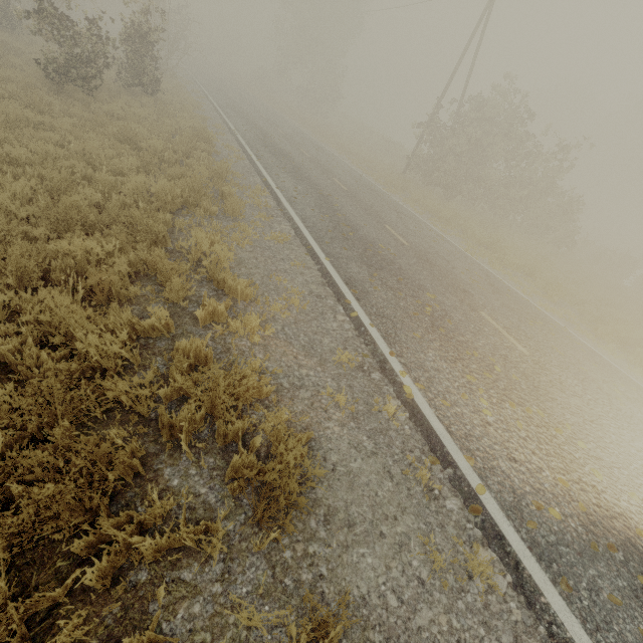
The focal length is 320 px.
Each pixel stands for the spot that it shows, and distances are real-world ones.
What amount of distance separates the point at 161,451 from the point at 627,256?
1063 inches

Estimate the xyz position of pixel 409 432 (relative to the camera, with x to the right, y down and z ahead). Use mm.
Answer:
(1213, 1532, 4438)

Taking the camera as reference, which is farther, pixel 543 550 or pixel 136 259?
pixel 136 259

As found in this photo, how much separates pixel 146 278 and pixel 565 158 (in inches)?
891

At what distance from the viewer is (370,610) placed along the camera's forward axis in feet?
8.99

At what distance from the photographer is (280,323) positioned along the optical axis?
5.47 metres

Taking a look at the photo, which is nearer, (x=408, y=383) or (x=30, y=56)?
(x=408, y=383)

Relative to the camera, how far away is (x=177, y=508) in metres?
2.89

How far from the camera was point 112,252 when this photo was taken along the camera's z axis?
216 inches

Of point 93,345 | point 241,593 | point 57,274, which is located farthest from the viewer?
point 57,274

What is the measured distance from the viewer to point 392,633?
267cm

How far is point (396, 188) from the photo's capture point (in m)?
19.6

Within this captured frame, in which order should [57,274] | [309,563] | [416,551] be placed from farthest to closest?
1. [57,274]
2. [416,551]
3. [309,563]

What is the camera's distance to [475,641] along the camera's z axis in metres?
2.81

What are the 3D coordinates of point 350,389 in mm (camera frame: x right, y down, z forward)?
(424, 1004, 4758)

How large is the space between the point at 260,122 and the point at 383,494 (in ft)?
78.7

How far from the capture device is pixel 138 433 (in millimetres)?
3348

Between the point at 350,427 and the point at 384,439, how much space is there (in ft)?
1.58

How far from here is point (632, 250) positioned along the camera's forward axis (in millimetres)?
32125

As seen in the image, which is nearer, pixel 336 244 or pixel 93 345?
pixel 93 345

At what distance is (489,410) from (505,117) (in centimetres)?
2357

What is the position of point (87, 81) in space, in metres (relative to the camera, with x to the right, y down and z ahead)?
(-8.95, -9.18, 12.31)
